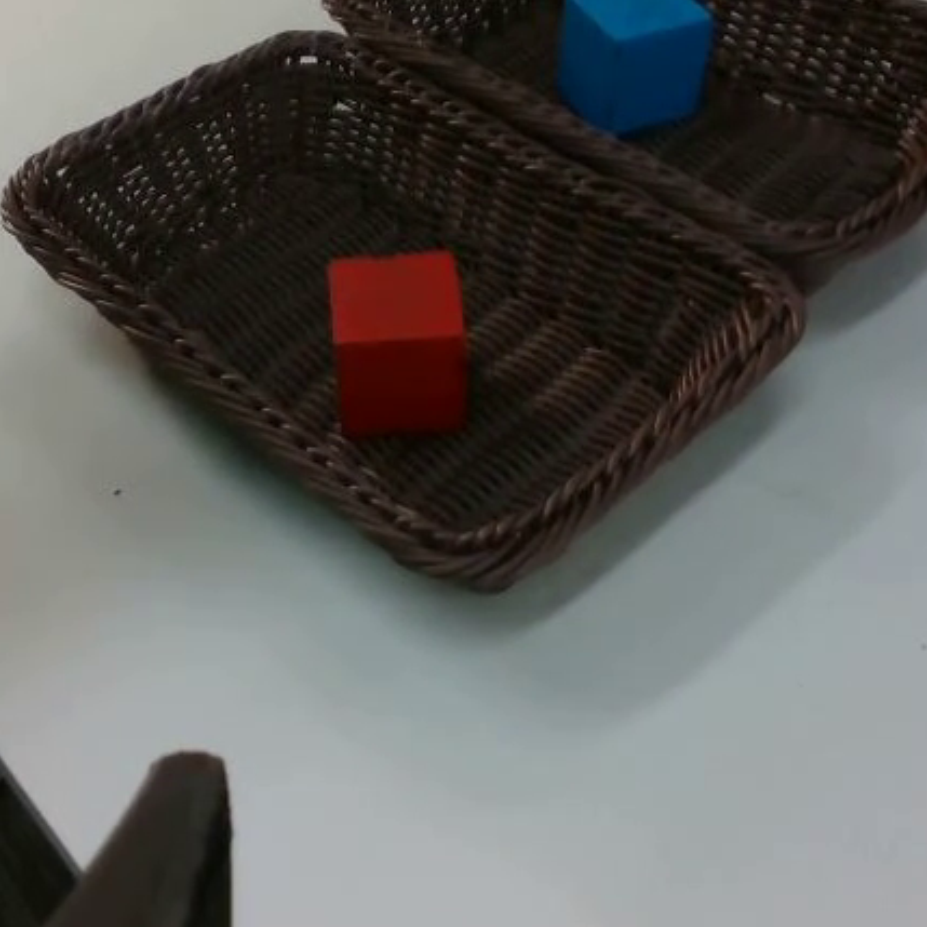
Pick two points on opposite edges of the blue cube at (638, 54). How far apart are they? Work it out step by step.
Actual size: about 6.8 cm
Endpoints: (560, 54), (709, 54)
Apparent size = 709 - 560 = 149 px
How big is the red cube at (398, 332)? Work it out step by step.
Actual size: about 6.7 cm
Endpoints: (393, 257), (406, 431)
Apparent size = sqrt((406 - 393)^2 + (431 - 257)^2) = 174 px
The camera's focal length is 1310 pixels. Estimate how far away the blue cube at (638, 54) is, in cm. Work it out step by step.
Depth = focal length * actual size / apparent size = 1310 * 6.8 / 149 = 59.8 cm
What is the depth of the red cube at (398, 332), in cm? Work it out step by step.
Depth = focal length * actual size / apparent size = 1310 * 6.7 / 174 = 50.4 cm
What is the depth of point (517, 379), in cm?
53.1
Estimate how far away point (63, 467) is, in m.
0.527
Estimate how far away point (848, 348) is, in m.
0.551
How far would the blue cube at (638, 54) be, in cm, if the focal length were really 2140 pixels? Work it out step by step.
Depth = focal length * actual size / apparent size = 2140 * 6.8 / 149 = 97.7 cm
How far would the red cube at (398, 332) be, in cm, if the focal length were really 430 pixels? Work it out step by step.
Depth = focal length * actual size / apparent size = 430 * 6.7 / 174 = 16.6 cm
